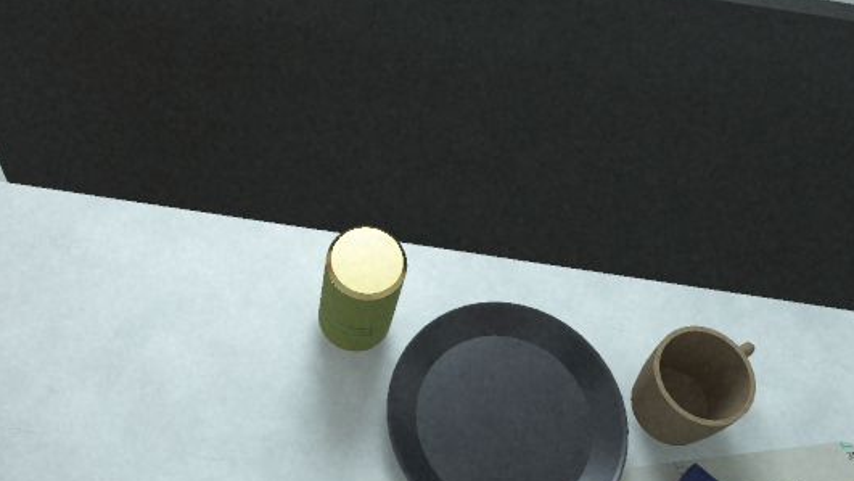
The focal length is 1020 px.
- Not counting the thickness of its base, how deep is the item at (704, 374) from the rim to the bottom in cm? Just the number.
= 7.6
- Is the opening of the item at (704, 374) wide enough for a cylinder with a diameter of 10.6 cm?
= no
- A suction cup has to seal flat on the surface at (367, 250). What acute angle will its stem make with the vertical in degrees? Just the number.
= 0
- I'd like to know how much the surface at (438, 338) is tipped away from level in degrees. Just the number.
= 29
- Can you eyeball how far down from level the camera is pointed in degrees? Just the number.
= 62
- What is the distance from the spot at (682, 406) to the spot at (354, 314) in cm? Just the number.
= 31.1
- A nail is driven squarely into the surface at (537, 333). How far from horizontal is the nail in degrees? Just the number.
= 61
